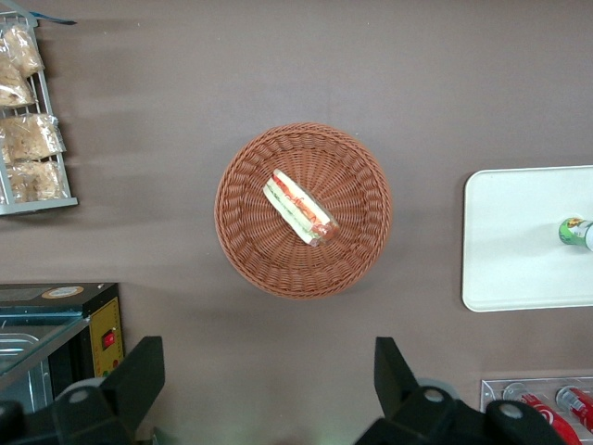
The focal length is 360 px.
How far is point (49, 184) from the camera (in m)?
0.575
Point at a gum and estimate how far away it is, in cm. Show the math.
Location: (574, 233)
Endpoints: (575, 218), (575, 245)
Apparent size = 245 - 218 = 27 px
Actual size ~ 4.8 cm
Distance = focal length * actual size / apparent size = 360 * 4.8 / 27 = 64.0 cm
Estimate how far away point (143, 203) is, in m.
0.626
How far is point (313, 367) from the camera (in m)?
0.675
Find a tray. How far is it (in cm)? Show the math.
Location: (510, 241)
Endpoints: (527, 169), (527, 309)
Apparent size = 309 - 169 = 140 px
Actual size ~ 25.9 cm
Distance = focal length * actual size / apparent size = 360 * 25.9 / 140 = 66.6 cm
